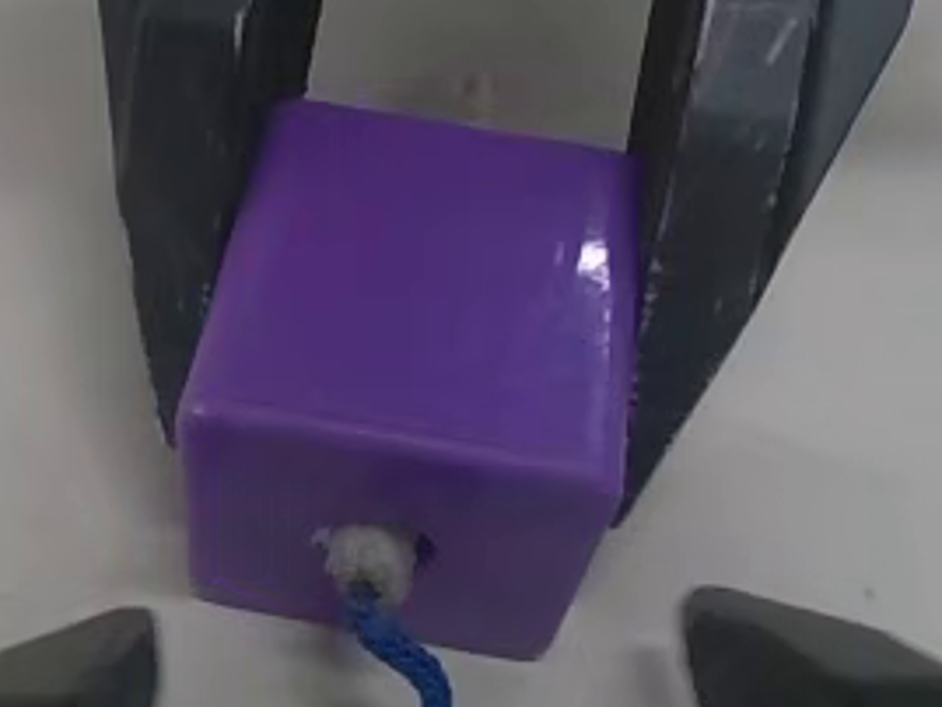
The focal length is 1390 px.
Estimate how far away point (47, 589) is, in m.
0.109
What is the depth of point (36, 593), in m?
0.109
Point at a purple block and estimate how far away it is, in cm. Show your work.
Position in the image: (414, 362)
Opposite edges: (202, 343), (623, 413)
Apparent size = √((623 - 202)² + (413 - 343)²) = 427 px
Actual size ≈ 2.7 cm
Depth = focal length · actual size / apparent size = 1390 · 2.7 / 427 = 8.8 cm
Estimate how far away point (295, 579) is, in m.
0.102
